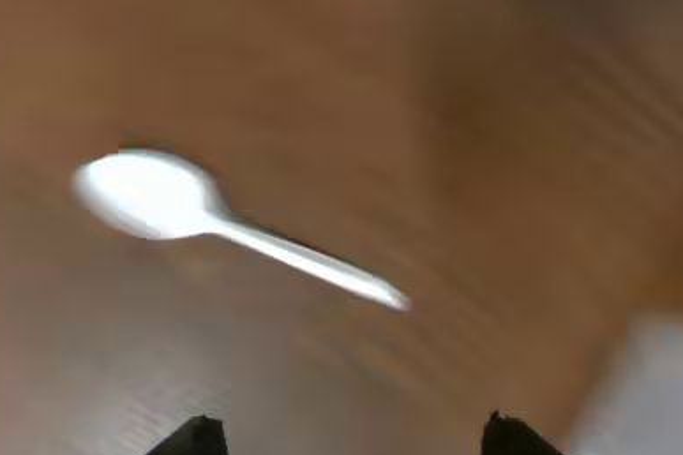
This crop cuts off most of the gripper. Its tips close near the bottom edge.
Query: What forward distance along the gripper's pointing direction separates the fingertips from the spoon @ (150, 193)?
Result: 19.4 centimeters in the pointing direction.
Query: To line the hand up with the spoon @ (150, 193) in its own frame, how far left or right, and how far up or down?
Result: You'd move 9.7 centimeters left and 2.8 centimeters down.
